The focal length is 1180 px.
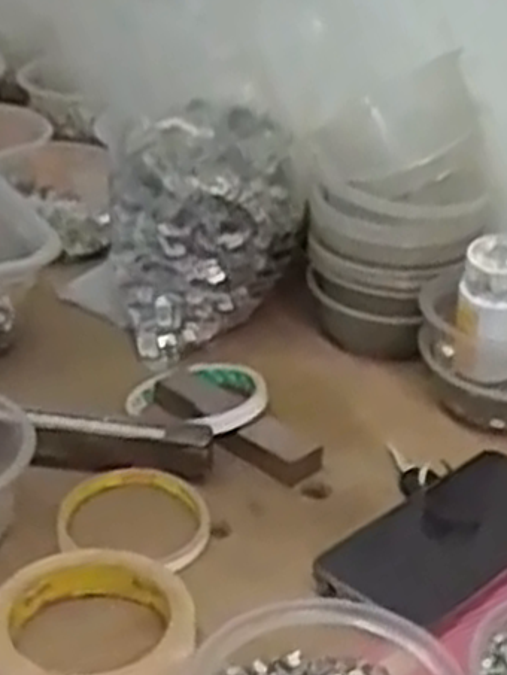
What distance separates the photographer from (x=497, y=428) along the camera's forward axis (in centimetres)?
72.9

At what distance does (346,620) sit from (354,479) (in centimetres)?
20.6

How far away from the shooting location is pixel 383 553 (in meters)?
0.78

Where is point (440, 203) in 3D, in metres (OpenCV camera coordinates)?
(0.120, -0.085, 0.756)

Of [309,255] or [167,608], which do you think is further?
[309,255]

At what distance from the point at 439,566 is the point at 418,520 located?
0.112ft

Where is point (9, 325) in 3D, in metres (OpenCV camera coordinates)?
(-0.157, -0.007, 0.775)

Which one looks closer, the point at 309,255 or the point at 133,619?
the point at 133,619

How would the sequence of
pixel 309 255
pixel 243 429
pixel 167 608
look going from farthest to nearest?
pixel 309 255 → pixel 243 429 → pixel 167 608

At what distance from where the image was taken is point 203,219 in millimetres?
769

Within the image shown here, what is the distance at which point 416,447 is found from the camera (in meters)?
0.73

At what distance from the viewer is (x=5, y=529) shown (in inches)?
24.91

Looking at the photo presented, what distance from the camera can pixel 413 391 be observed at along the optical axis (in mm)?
767

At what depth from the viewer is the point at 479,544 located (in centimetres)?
76.5

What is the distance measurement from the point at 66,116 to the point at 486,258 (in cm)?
50.6

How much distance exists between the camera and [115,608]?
1.928 ft

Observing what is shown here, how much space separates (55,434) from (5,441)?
3.3cm

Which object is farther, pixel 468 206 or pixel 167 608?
pixel 468 206

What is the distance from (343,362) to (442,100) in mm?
185

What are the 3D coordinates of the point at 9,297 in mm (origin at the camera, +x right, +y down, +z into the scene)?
(-152, -24, 752)

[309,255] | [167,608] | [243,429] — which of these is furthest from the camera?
[309,255]

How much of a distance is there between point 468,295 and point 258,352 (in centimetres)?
17.0

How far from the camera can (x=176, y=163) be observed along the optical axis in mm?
776
